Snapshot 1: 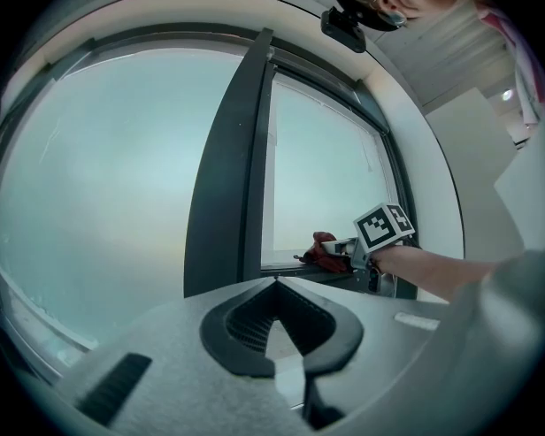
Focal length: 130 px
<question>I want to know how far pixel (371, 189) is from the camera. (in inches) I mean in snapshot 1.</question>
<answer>roughly 21.4 inches</answer>
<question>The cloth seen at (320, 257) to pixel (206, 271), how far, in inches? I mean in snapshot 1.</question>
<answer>roughly 10.0 inches</answer>
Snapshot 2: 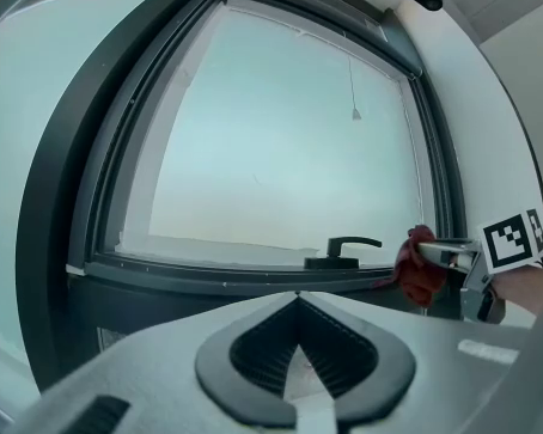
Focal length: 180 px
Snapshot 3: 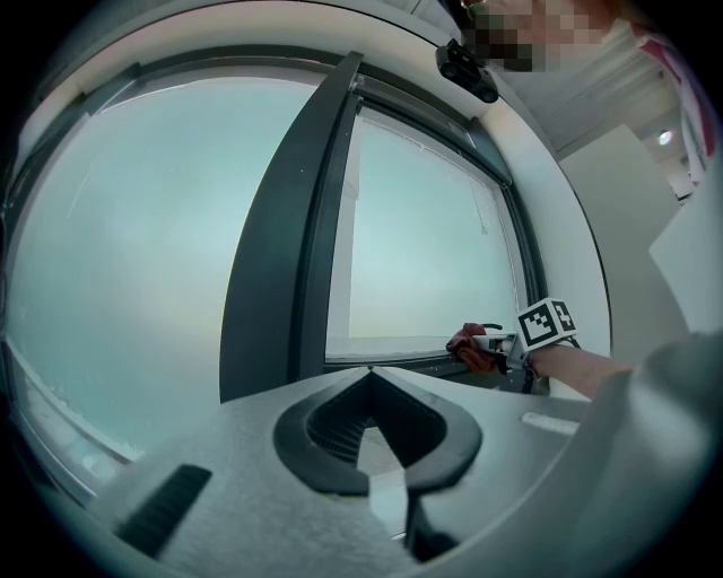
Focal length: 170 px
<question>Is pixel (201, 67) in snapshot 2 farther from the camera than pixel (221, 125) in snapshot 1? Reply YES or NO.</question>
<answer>YES</answer>
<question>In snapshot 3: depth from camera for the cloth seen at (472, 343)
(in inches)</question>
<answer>roughly 12.2 inches</answer>
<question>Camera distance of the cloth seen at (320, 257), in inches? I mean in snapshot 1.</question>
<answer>roughly 12.2 inches</answer>
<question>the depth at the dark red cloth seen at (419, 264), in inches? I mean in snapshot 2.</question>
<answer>roughly 9.5 inches</answer>
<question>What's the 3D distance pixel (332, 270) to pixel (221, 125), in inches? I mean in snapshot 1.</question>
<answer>roughly 15.3 inches</answer>
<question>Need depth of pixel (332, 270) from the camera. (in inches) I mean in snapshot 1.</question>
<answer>roughly 11.5 inches</answer>
